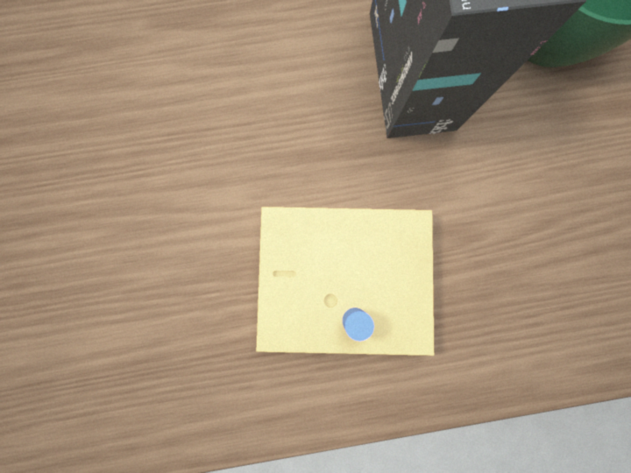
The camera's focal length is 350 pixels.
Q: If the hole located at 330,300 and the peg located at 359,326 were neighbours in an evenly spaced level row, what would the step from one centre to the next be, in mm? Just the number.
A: 26
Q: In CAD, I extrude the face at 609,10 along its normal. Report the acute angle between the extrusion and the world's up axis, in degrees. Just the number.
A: 70
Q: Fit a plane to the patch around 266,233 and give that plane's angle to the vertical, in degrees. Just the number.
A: 90
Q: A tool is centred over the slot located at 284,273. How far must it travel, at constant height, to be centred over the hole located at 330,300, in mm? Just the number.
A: 44
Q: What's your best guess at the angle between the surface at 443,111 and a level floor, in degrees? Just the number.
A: 90
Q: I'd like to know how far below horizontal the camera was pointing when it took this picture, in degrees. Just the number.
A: 84
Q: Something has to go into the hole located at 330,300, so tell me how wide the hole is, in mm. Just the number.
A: 11
